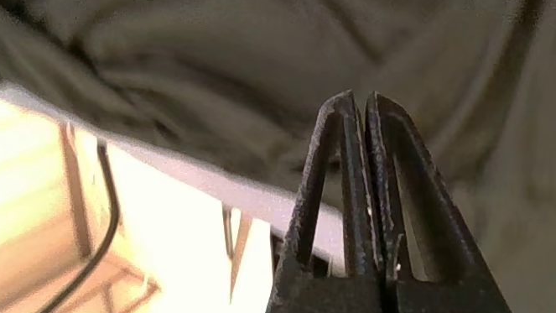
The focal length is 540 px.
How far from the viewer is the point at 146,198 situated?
1608 mm

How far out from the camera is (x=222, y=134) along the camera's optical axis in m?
0.403

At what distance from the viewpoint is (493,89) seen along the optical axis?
0.266m

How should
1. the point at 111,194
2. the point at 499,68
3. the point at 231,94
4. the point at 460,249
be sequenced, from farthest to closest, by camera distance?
the point at 111,194 > the point at 231,94 > the point at 499,68 > the point at 460,249

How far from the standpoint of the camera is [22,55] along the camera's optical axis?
489mm

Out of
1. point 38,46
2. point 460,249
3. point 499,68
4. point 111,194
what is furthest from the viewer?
point 111,194

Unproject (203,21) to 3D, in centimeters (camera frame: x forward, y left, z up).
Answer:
(37.3, 5.2, 9.4)

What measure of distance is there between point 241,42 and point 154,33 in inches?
3.21

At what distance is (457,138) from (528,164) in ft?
0.129

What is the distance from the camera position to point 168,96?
42.1 centimetres

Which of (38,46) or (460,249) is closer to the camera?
(460,249)

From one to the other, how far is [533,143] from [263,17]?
180mm

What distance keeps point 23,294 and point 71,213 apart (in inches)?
11.00

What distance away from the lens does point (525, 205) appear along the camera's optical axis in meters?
0.283

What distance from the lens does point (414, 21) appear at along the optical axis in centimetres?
28.5

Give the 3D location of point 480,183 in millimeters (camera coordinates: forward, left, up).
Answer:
(295, -113, -15)

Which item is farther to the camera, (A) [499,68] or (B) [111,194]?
(B) [111,194]

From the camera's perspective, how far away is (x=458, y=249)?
81 mm

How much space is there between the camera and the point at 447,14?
0.269m

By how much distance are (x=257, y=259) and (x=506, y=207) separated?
74.2cm

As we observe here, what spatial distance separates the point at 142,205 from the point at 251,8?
1364 mm

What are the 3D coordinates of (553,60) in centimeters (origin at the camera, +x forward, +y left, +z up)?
(23.9, -12.9, 4.4)
